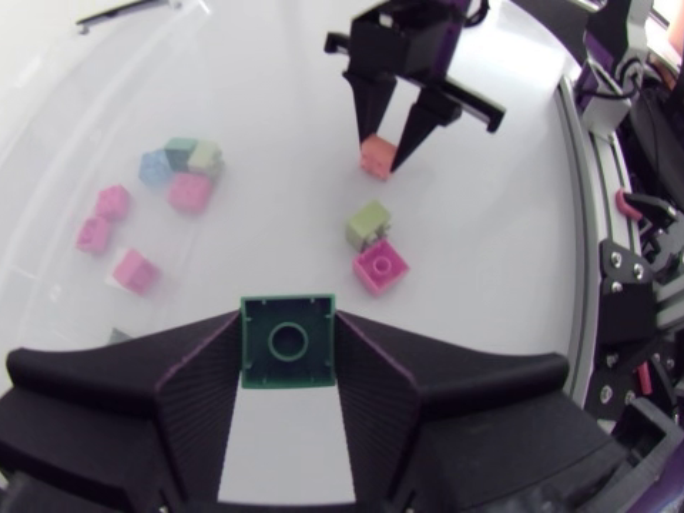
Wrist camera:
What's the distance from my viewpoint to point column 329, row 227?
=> 27.8 centimetres.
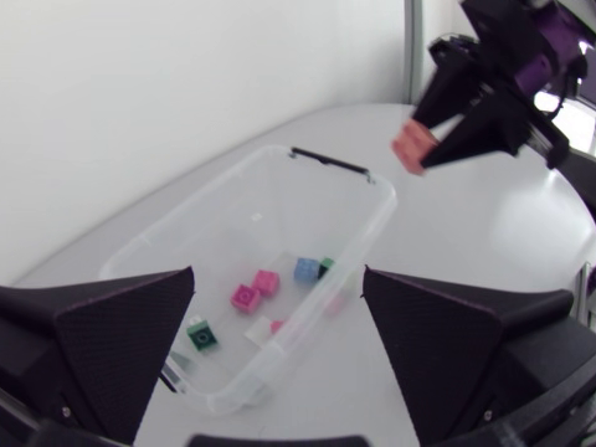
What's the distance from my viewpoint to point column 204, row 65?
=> 56.6 centimetres.
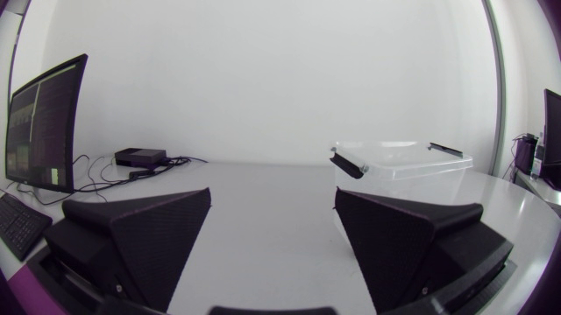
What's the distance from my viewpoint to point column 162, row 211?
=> 6.5 centimetres.
